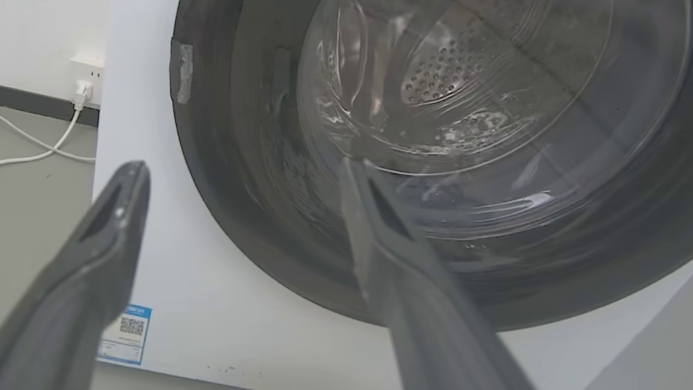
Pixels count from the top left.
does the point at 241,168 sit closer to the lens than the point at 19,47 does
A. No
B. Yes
B. Yes

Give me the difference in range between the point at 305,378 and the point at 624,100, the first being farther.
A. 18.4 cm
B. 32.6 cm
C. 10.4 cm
A. 18.4 cm

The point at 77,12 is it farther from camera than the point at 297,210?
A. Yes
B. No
A. Yes

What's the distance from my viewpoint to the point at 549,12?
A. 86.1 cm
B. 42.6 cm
B. 42.6 cm

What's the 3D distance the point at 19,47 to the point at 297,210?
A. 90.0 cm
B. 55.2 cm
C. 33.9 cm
A. 90.0 cm

